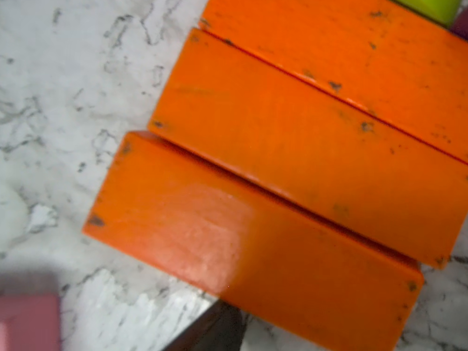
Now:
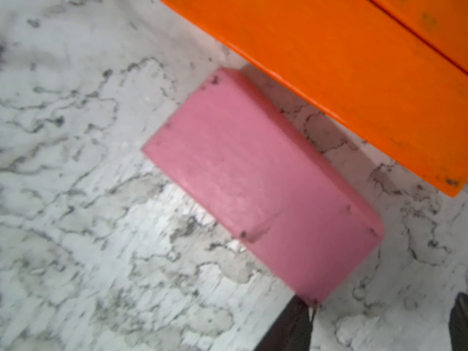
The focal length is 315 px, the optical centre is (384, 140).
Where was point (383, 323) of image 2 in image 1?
out of view
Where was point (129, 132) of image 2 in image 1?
[88, 339]
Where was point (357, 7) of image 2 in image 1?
[271, 211]
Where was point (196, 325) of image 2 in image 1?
out of view
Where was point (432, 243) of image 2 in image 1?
out of view
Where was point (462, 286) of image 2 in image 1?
out of view
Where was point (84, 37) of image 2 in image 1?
[44, 259]
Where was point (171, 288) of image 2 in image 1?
out of view
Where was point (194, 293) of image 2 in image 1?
out of view
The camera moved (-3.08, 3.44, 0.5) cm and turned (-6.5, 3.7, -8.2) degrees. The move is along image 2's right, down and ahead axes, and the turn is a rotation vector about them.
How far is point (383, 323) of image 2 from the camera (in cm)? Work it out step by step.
Same point in image 1: out of view, so can't triangulate
Depth by eye ≈ 10.6 cm
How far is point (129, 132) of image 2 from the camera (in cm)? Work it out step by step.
Same point in image 1: (88, 339)
Lens distortion: small, but non-square pixels can throw off triangulation
Depth by eye ≈ 9.1 cm
